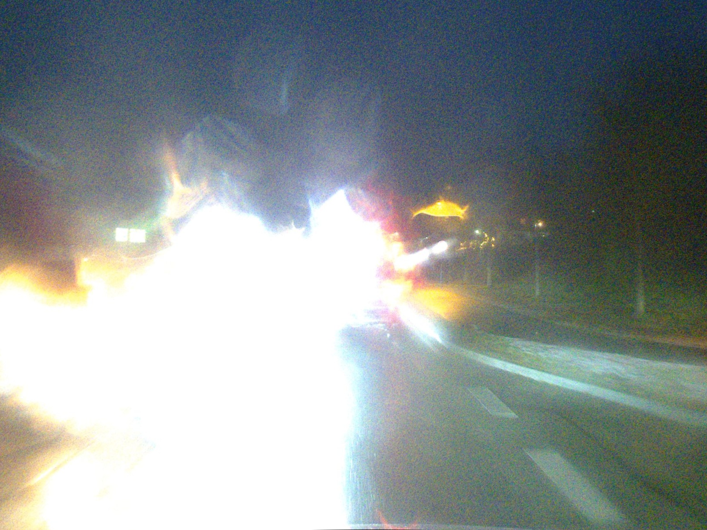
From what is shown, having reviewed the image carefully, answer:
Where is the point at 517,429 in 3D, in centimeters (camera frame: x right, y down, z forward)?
(155, 148, 671)

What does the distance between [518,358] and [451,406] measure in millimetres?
3302

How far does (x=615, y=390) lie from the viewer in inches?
326

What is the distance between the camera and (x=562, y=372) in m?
9.51

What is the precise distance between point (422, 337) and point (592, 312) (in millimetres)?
9368

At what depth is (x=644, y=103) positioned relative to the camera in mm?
16893

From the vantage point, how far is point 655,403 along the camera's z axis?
7.63m

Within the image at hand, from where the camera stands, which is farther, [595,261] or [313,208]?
[595,261]

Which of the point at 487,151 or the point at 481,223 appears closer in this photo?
the point at 487,151

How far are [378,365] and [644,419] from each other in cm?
446

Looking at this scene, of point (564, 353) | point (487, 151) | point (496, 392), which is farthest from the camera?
point (487, 151)

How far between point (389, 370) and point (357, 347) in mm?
2589

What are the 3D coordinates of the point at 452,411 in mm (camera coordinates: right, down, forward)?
(1046, 1471, 7498)

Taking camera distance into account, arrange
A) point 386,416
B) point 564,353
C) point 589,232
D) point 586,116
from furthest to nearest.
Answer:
point 589,232, point 586,116, point 564,353, point 386,416

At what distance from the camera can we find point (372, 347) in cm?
1298

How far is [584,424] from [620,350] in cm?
456

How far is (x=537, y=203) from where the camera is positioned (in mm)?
29145

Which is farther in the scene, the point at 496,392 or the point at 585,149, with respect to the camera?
the point at 585,149

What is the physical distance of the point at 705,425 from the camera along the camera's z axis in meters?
6.95

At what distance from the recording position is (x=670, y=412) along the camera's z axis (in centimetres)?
740

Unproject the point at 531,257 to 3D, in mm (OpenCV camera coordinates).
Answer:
(7486, -292, 29873)

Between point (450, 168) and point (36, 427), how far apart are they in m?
39.9

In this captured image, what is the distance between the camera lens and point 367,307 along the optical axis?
12.9m
